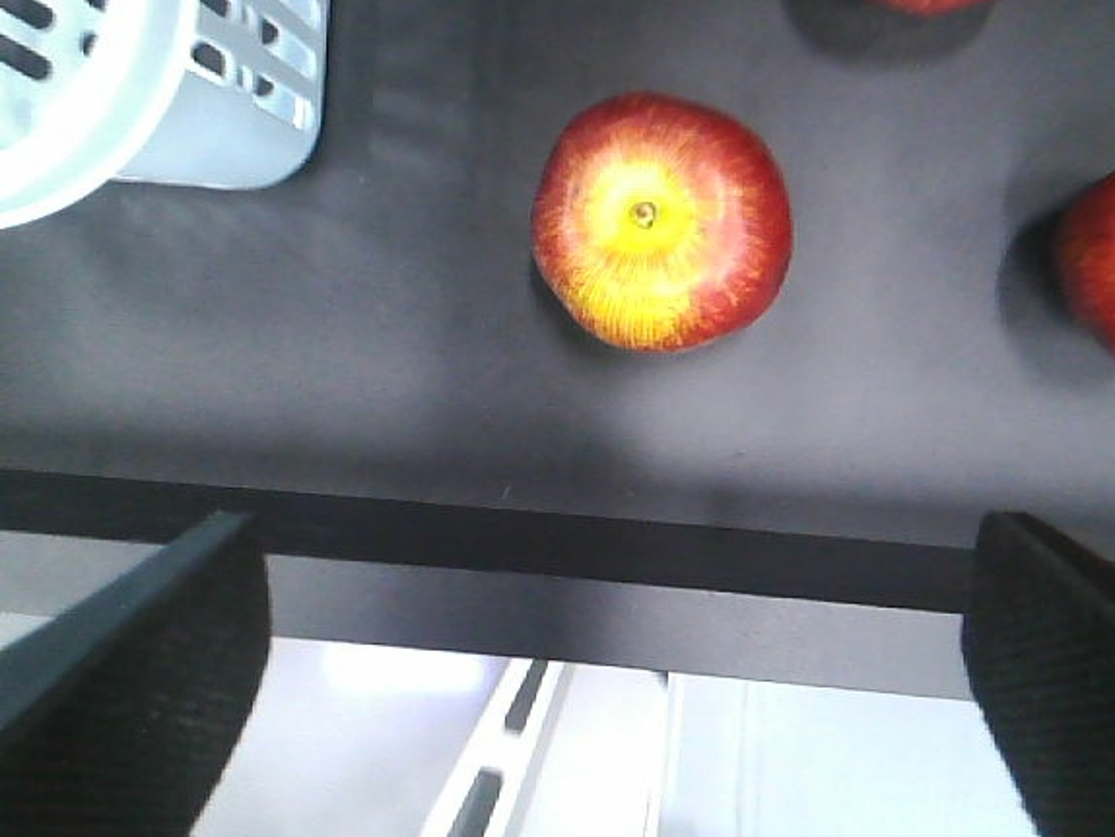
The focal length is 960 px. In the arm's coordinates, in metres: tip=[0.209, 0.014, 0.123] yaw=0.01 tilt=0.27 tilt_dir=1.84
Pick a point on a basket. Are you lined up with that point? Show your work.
Basket: at (166, 30)
Where the gripper would land: (665, 371)
Gap right in the picture ~ -0.104 m
Gap up in the picture ~ 0.085 m
Picture right, in the arm's axes = (cos(yaw), sin(yaw)) = (cos(0.01), sin(0.01)) = (1.000, 0.010)
Picture up, in the arm's axes = (-sin(yaw), cos(yaw)) = (-0.010, 1.000)
Move = gap right * picture right + gap up * picture up = -0.104 * (1.000, 0.010) + 0.085 * (-0.010, 1.000) = (-0.105, 0.084) m
Target = tip + move = (0.209, 0.014) + (-0.105, 0.084) = (0.104, 0.098) m
Length of the move = sqrt((-0.105)**2 + 0.084**2) = 0.134 m
Lined up (within 0.02 m)? 0.134 >= 0.02, so no
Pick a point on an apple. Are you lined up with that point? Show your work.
Apple: at (663, 234)
Where the gripper would land: (665, 371)
Gap right in the picture ~ -0.001 m
Gap up in the picture ~ 0.046 m
Picture right, in the arm's axes = (cos(yaw), sin(yaw)) = (cos(0.01), sin(0.01)) = (1.000, 0.010)
Picture up, in the arm's axes = (-sin(yaw), cos(yaw)) = (-0.010, 1.000)
Move = gap right * picture right + gap up * picture up = -0.001 * (1.000, 0.010) + 0.046 * (-0.010, 1.000) = (-0.001, 0.046) m
Target = tip + move = (0.209, 0.014) + (-0.001, 0.046) = (0.208, 0.060) m
Length of the move = sqrt((-0.001)**2 + 0.046**2) = 0.046 m
Lined up (within 0.02 m)? 0.046 >= 0.02, so no
